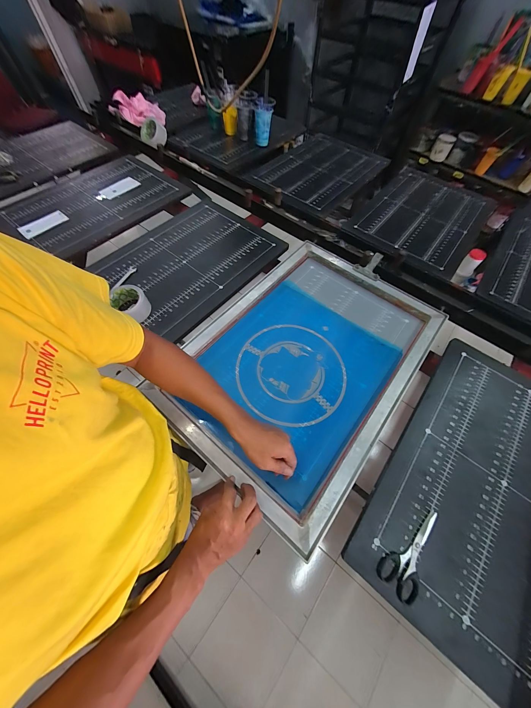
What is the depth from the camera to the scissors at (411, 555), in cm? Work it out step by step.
Opposite edges: (432, 510), (408, 605)
Real size parallel to the image plane ≈ 17.3 cm
Size in the image = √((432 - 408)² + (605 - 510)²) = 98 px
Focal length ≈ 230 px
Distance = focal length · real size / size in the image = 230 · 17.3 / 98 = 40.6 cm
